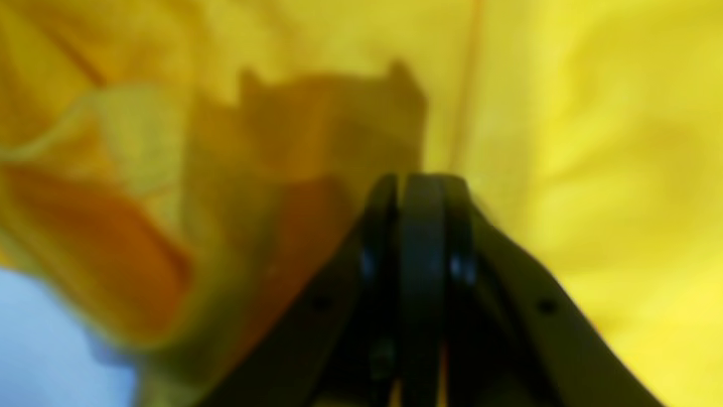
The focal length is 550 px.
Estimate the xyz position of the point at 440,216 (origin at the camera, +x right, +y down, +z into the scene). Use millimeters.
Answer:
(14, 2, 93)

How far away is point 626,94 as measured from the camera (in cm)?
14.1

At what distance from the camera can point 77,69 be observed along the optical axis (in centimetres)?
16.3

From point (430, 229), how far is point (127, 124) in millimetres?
105

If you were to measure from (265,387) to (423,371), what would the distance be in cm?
3.2

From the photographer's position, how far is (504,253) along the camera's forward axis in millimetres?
90

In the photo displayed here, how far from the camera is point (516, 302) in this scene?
78 millimetres

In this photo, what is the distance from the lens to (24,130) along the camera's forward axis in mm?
162

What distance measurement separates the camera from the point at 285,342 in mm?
76

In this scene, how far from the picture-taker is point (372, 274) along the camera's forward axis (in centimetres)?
9.0

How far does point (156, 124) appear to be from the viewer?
161mm

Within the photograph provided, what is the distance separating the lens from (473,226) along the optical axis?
9.8cm

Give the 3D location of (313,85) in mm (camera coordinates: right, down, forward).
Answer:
(-12, -31, 155)

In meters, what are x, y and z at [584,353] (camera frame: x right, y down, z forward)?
(0.029, 0.020, 0.068)
